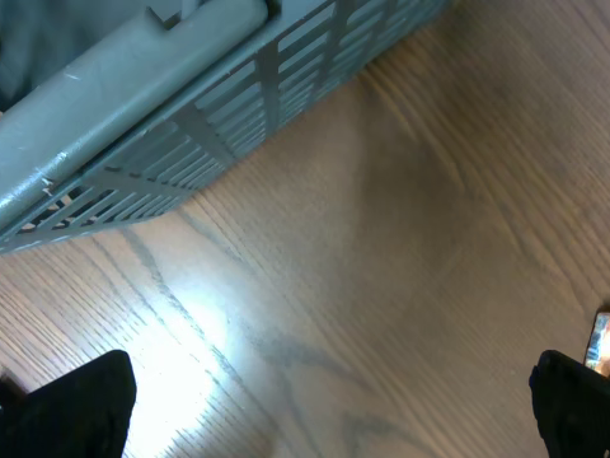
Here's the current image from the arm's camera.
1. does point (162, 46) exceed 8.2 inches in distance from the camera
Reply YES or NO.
NO
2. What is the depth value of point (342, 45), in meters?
Roughly 0.208 meters
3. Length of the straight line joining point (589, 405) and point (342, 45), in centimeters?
Roughly 18.9 centimeters
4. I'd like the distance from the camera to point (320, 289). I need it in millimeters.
Roughly 355 millimeters
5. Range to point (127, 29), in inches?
Roughly 4.4 inches
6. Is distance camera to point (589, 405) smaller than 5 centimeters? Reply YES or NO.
NO
